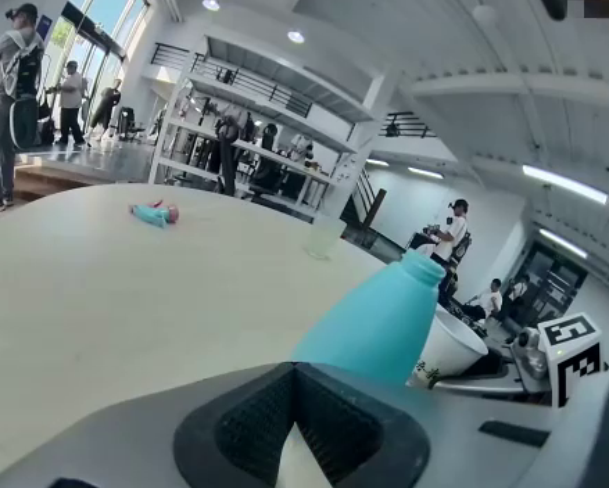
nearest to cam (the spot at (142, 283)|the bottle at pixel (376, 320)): the bottle at pixel (376, 320)
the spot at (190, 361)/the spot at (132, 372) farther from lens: the spot at (190, 361)
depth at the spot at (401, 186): 5713 millimeters
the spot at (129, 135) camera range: 5161 millimeters
